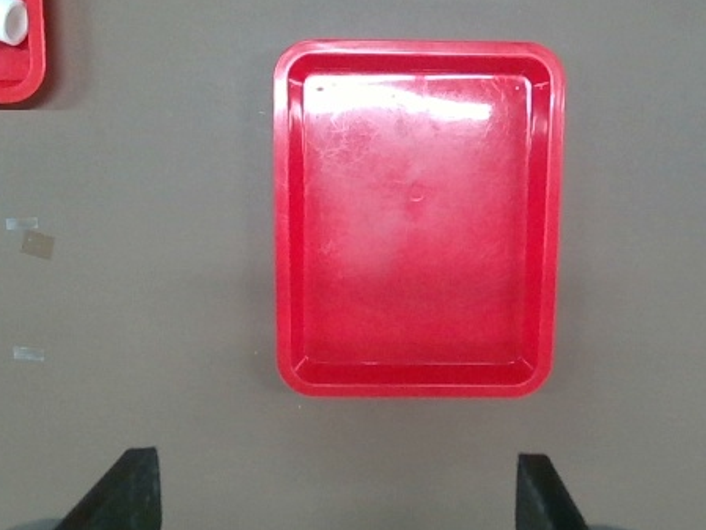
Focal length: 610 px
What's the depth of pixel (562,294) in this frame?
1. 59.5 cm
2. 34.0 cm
1

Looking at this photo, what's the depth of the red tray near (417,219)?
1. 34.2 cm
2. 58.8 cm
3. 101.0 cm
2

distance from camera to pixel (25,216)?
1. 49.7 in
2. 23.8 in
2

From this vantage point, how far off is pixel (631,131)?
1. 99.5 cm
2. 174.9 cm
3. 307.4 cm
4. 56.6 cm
4

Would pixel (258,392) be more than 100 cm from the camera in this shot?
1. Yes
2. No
2

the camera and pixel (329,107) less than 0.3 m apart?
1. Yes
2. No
2

